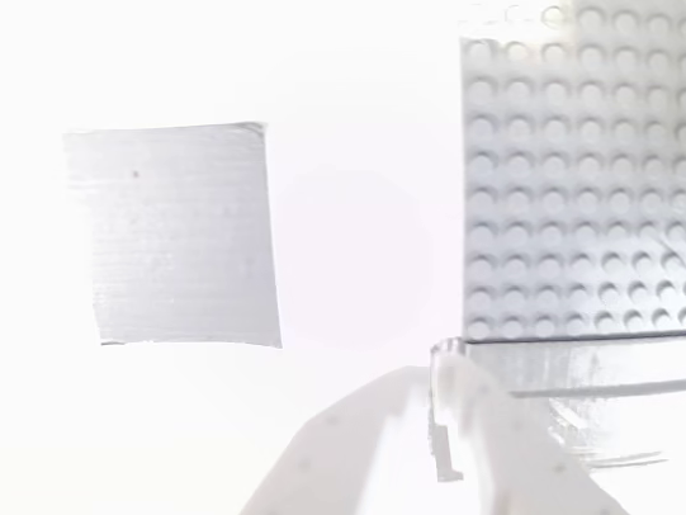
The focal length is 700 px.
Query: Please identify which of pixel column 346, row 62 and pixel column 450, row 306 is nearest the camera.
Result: pixel column 346, row 62
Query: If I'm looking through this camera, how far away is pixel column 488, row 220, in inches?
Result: 5.9 in
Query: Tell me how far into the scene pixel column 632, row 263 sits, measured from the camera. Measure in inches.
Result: 6.0 in
